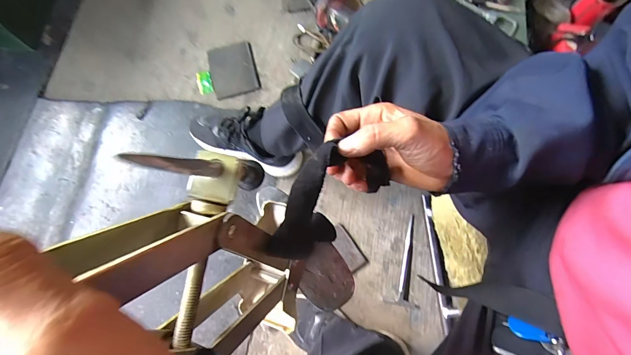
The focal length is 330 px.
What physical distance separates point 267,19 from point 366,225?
1.921ft

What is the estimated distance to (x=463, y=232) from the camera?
47.7 centimetres

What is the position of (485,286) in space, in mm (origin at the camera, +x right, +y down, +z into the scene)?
(195, 125, 383)

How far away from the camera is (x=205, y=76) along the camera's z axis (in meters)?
0.825

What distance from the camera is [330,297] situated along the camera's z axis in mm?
353

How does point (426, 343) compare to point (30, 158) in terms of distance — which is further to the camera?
point (30, 158)

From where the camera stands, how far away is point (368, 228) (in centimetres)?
72.5

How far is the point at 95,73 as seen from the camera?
81.4cm

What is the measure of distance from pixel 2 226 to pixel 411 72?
848 millimetres

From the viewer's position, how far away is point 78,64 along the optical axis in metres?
0.817

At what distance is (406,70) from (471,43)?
3.01 inches

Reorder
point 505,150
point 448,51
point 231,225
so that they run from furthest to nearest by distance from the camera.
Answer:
point 448,51 → point 505,150 → point 231,225

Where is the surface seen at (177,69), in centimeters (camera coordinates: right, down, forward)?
(-34.4, -27.1, 83.3)

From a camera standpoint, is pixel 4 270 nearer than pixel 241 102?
Yes

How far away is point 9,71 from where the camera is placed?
789 millimetres

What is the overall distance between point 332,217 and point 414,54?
42.0cm

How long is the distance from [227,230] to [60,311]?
0.121 m

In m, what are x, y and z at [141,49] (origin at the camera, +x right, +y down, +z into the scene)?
(-0.441, -0.323, 0.845)

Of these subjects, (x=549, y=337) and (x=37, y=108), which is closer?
(x=549, y=337)

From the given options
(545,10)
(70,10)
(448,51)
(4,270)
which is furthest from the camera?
(70,10)

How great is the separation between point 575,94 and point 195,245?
1.056 ft

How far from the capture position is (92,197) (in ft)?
2.388

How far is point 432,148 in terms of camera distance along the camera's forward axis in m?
0.279
